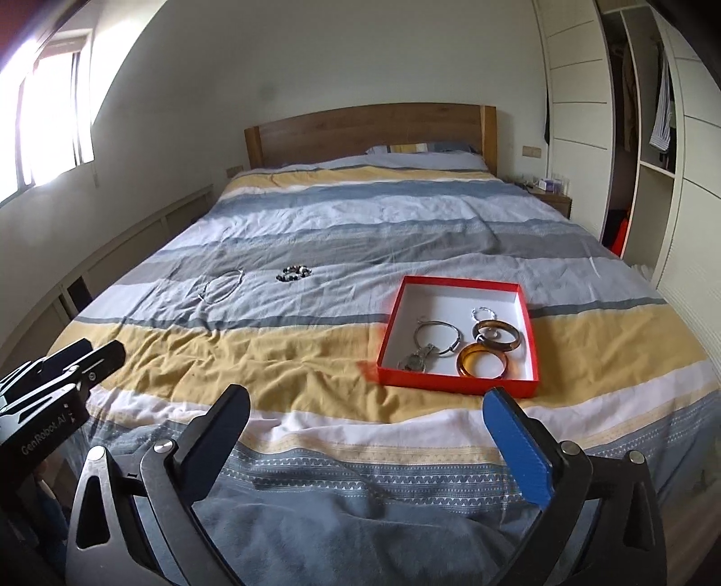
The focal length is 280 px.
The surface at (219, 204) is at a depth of 135 centimeters.
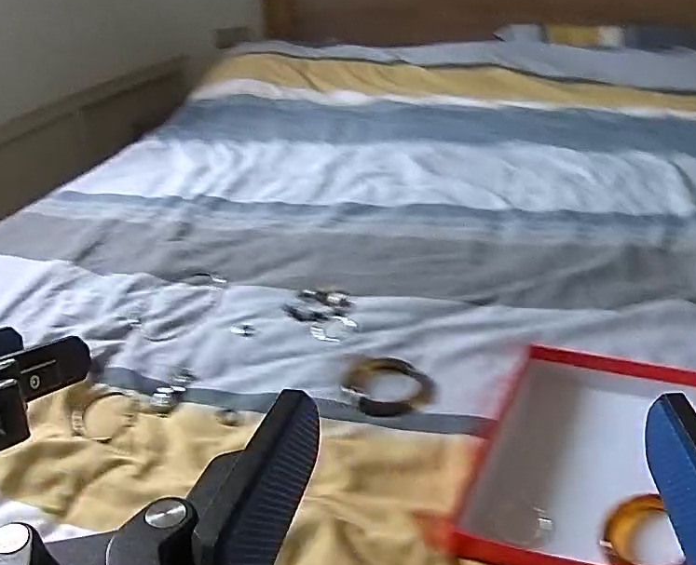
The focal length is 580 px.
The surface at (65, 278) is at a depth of 77 centimeters.
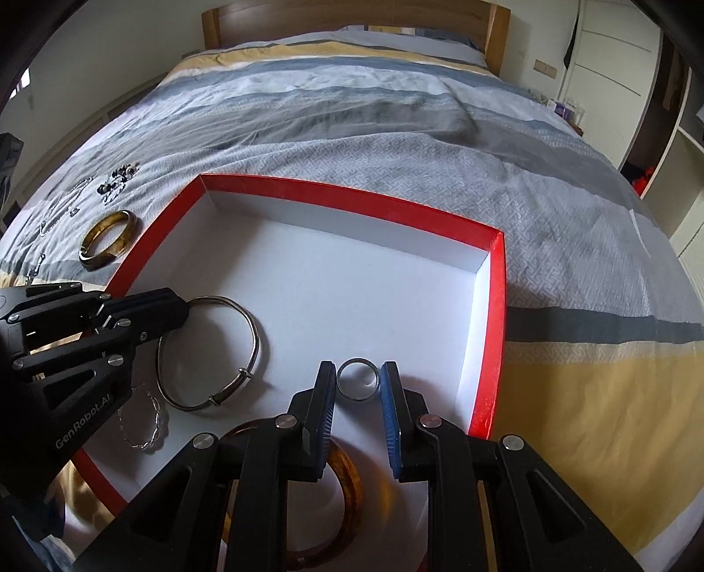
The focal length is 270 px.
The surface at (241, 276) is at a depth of 16 centimeters.
